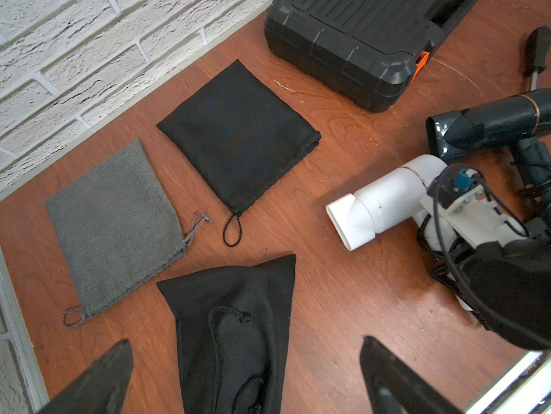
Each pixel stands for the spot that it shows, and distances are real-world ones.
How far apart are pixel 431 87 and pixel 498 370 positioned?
1.380 ft

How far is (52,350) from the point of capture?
1.064ft

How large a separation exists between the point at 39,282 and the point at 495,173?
30.62 inches

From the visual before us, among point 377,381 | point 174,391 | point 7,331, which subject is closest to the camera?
point 377,381

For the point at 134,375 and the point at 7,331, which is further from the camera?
the point at 7,331

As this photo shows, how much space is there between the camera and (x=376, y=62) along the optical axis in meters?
0.385

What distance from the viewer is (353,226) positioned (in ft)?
1.125

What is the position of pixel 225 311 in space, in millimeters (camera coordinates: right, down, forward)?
(-72, 136, 313)

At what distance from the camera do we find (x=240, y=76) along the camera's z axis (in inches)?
18.15

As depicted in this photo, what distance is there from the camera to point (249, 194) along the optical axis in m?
0.385

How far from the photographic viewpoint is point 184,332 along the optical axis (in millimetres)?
329

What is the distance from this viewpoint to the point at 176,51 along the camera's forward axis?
19.70 inches

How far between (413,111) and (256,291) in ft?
1.309

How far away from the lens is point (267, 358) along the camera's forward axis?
314mm

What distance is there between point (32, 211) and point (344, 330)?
594mm

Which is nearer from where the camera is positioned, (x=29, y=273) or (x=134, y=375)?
(x=134, y=375)

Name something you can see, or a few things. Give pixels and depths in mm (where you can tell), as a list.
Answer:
- dark teal hair dryer [509, 121]: 368 mm
- flat grey pouch [116, 226]: 374 mm
- white hair dryer [384, 200]: 337 mm
- screwdriver [536, 50]

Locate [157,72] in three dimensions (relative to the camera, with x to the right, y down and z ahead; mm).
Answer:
(-262, -276, 489)
